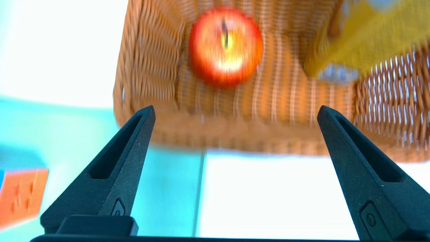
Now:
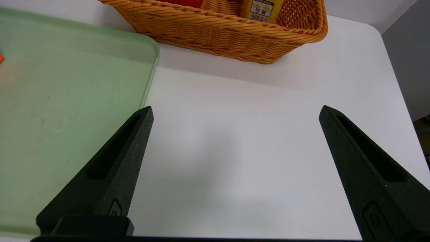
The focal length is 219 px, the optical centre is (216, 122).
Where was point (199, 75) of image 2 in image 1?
[253, 159]
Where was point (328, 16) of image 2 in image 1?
out of view
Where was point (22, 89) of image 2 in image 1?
hidden
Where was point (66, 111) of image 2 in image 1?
hidden
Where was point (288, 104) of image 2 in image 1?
hidden
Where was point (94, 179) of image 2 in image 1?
on the gripper
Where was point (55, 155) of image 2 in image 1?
out of view
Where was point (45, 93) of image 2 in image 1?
hidden
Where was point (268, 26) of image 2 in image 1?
hidden
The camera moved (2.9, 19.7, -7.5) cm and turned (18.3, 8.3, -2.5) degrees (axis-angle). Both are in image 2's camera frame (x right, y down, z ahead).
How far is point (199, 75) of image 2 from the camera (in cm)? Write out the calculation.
Match in image 1: (253, 159)
Lens distortion: small
With the camera's turn undone = (253, 159) rotated by (-18.3, -8.3, 2.5) degrees = (220, 238)
Shift in y = 238 - 75 = 163 px
Pixels from centre = 238 - 122 = 116 px
Depth = (focal length · move down - pixels from centre · move ahead) / shift = (219 · 19.7 - 116 · (-7.5)) / 163 = (4314.3 - (-870)) / 163 = 5184.3 / 163 = 31.8 cm
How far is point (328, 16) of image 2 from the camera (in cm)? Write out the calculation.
Match in image 1: out of view, so can't triangulate
Depth ≈ 43.8 cm
